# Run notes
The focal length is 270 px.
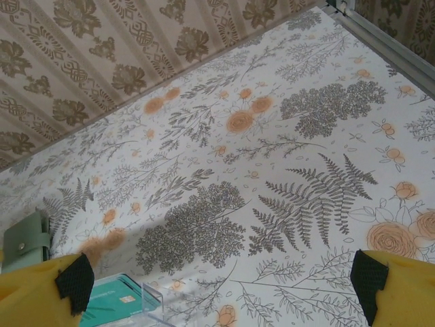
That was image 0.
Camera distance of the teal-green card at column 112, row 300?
Close to 21.0 centimetres.
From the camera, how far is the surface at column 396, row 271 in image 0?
I'd say 7.2 centimetres.
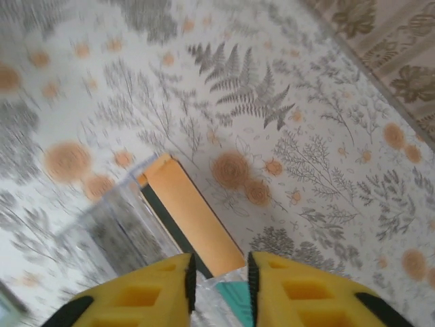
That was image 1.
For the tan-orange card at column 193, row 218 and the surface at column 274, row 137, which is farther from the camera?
The surface at column 274, row 137, by depth.
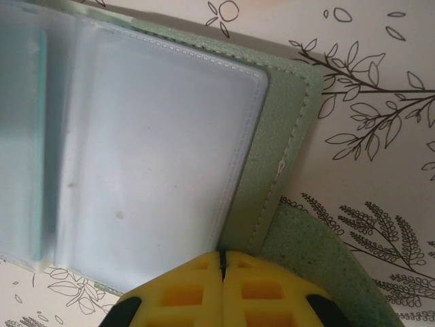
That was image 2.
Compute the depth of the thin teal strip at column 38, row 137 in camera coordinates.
About 9.2 centimetres from the camera.
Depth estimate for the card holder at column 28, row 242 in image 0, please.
I'd estimate 38.8 centimetres.
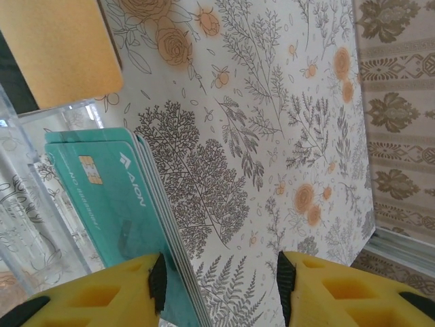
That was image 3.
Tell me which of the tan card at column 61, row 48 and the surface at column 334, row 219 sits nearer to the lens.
The tan card at column 61, row 48 is the nearer one.
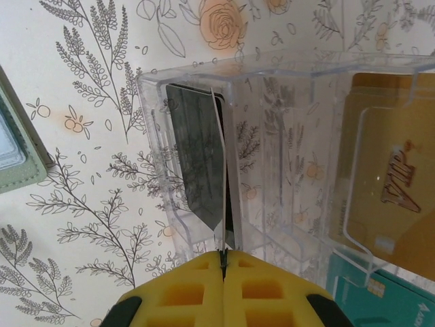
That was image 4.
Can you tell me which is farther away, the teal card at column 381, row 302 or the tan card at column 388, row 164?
The teal card is further away.
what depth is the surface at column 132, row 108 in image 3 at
Its depth is about 18.9 centimetres.
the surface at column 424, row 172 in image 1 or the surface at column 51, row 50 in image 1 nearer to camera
I'd say the surface at column 51, row 50 in image 1.
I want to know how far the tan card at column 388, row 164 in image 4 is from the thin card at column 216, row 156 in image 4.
Around 7.7 centimetres.
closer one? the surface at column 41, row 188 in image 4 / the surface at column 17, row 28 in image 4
The nearer one is the surface at column 17, row 28 in image 4.
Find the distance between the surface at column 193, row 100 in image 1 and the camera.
Around 31.8 centimetres.
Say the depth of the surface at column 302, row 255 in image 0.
26.9 centimetres.
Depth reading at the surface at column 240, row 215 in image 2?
It's 8.8 centimetres away.
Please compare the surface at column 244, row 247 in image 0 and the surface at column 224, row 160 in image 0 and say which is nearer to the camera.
The surface at column 244, row 247 in image 0 sits closer.
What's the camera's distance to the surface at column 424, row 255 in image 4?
Somewhere near 12.2 centimetres.
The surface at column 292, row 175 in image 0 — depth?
About 31.8 centimetres.
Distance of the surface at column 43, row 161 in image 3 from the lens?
It's 16.2 centimetres away.
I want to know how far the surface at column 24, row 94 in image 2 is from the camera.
8.8 centimetres.
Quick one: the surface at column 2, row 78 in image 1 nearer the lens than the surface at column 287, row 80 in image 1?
Yes
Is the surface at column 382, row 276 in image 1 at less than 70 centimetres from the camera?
Yes
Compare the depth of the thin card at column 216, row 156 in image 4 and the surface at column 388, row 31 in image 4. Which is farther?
The surface at column 388, row 31 in image 4 is further.
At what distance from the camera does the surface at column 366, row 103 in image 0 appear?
The camera is 33.3 centimetres from the surface at column 366, row 103 in image 0.
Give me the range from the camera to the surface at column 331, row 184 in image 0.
Estimated at 29.6 centimetres.
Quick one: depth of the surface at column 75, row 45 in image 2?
I'd estimate 8.3 centimetres.
